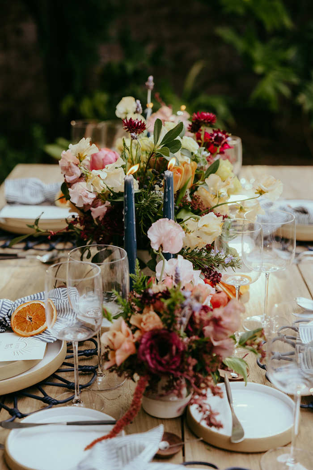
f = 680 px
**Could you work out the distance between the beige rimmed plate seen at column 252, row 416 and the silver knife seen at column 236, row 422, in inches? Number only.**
1.6

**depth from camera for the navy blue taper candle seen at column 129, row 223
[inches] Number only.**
46.3

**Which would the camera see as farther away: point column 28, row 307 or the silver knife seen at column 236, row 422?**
point column 28, row 307

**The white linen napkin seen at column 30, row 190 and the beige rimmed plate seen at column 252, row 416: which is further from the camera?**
white linen napkin

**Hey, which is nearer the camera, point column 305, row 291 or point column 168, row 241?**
point column 168, row 241

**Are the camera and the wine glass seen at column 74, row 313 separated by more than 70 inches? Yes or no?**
No.

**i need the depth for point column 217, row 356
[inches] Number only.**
37.3

